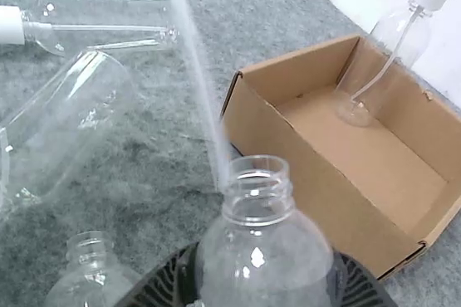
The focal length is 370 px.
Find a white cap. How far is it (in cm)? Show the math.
Location: (6, 18)
Edge pixels: (7, 6), (7, 43)
Size in pixels = 43 - 6 = 37 px
True size ≈ 2.4 cm
Depth = focal length · true size / size in pixels = 370 · 2.4 / 37 = 24.0 cm
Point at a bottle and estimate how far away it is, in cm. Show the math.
Location: (265, 257)
Edge pixels: (196, 268), (331, 266)
Size in pixels = √((331 - 196)² + (268 - 266)²) = 135 px
True size ≈ 4.1 cm
Depth = focal length · true size / size in pixels = 370 · 4.1 / 135 = 11.2 cm
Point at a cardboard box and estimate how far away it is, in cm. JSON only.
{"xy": [383, 185], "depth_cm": 30.4}
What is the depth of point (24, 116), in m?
0.226
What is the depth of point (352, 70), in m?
0.319
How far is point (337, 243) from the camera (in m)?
0.241
